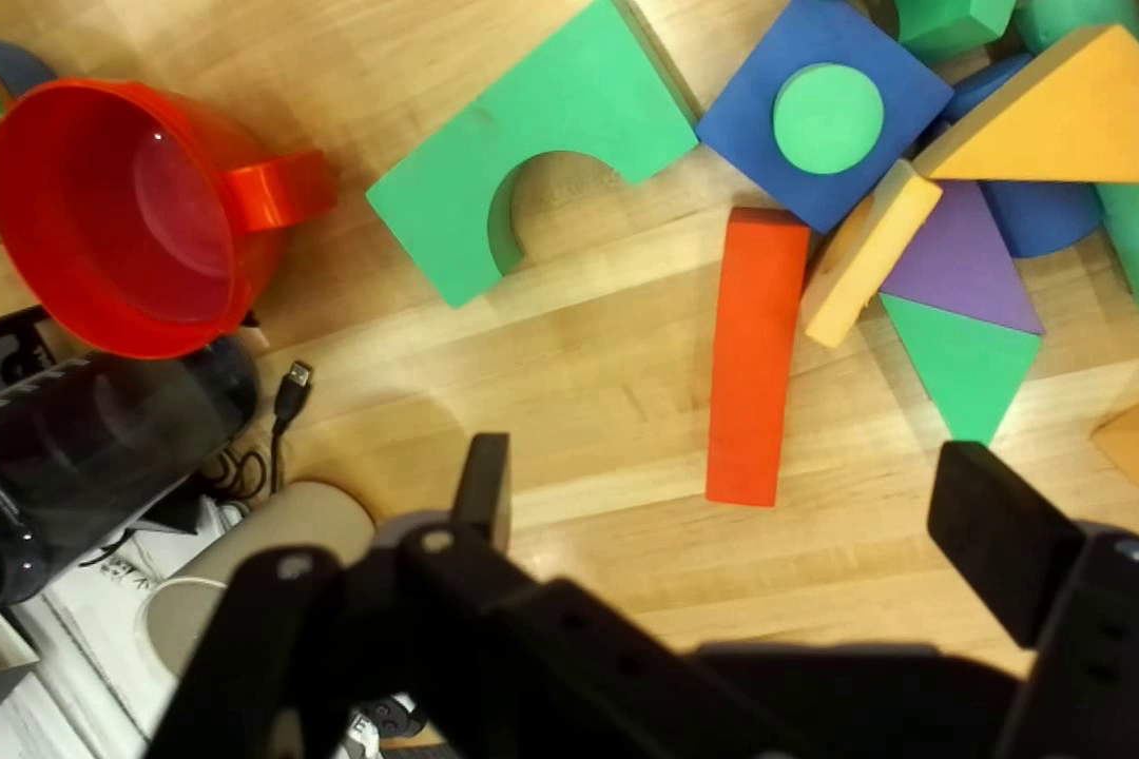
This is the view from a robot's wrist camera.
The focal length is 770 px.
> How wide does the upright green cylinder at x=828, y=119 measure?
39 mm
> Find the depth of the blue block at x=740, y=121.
333 mm
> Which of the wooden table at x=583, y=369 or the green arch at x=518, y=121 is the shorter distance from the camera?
the green arch
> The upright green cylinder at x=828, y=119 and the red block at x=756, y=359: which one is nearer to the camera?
the upright green cylinder
